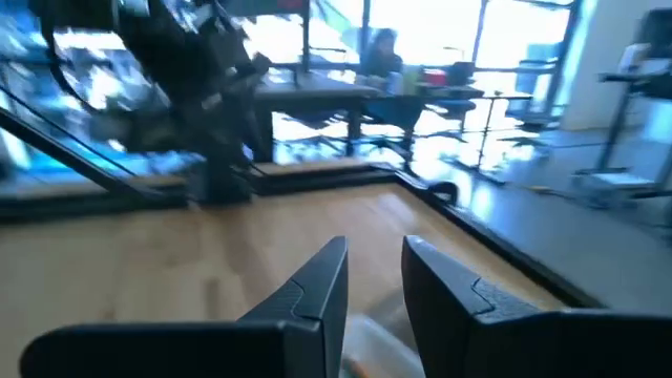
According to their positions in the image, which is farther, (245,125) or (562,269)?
(562,269)

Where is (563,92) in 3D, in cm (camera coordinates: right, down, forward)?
(271.8, -117.9, 413.6)

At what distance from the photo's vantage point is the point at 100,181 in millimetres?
558

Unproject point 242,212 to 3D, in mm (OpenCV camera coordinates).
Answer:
(-178, 42, 608)

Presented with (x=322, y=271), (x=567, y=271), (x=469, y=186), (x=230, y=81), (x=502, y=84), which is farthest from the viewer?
(x=502, y=84)

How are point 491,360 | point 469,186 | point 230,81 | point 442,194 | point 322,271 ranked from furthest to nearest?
point 469,186 > point 442,194 > point 230,81 > point 322,271 > point 491,360

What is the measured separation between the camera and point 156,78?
34.6cm

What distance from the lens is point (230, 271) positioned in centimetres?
45.2

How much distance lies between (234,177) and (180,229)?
131mm

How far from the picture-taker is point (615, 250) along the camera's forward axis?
2.160 meters

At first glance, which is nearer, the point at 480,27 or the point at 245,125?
the point at 245,125

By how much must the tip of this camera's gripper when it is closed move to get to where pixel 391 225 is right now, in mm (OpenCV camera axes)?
(75, 44, 480)

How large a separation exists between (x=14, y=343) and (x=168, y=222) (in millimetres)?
255

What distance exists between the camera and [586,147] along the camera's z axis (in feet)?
13.911

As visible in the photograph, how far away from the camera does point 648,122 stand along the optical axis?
11.729ft

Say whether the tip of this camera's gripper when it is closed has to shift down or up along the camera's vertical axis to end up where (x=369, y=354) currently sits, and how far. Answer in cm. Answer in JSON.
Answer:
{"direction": "down", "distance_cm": 14.4}

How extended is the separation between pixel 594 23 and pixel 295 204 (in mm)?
4774

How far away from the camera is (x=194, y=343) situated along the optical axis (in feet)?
0.116

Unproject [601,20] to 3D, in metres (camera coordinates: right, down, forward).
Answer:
(2.965, -1.927, 3.849)

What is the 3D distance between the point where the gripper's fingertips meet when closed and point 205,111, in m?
0.332

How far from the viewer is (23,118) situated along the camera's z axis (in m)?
0.523

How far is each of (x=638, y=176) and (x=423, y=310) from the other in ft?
12.720

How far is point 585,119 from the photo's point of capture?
4.246 meters

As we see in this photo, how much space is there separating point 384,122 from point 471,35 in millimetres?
1723

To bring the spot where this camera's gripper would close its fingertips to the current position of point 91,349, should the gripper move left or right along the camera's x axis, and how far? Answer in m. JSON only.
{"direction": "left", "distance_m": 0.037}

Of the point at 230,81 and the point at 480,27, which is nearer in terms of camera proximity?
the point at 230,81
